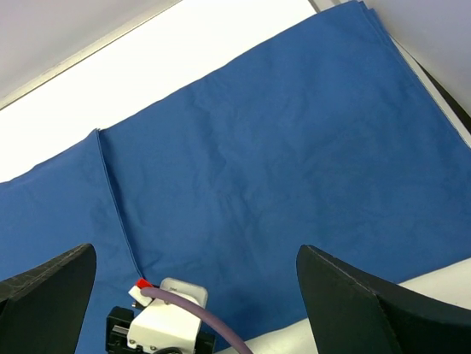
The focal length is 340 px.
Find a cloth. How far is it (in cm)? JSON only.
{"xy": [314, 141], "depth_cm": 43.6}
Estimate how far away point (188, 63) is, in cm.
52.9
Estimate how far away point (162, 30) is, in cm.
56.2
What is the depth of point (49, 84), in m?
0.616
